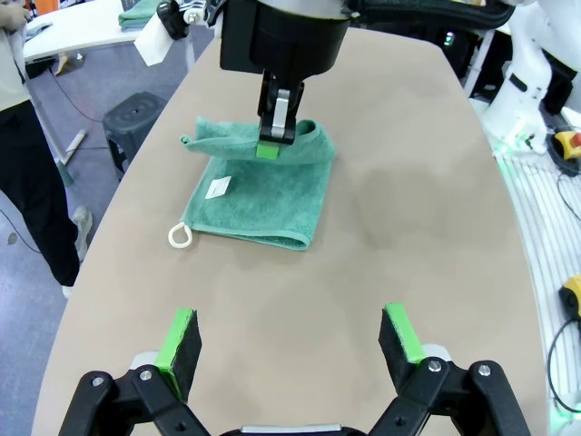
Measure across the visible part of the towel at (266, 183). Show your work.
Actual size: about 17.1 cm
Edges: (199, 182), (327, 185)
Size in the image = sqrt((327 - 199)^2 + (185 - 182)^2) = 128 px
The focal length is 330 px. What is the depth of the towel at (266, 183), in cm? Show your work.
Distance = focal length * actual size / size in the image = 330 * 17.1 / 128 = 44.1 cm
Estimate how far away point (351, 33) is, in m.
0.751
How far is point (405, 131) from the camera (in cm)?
51.7
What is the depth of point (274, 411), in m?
0.278
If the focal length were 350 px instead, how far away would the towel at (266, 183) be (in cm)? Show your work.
Distance = focal length * actual size / size in the image = 350 * 17.1 / 128 = 46.8 cm
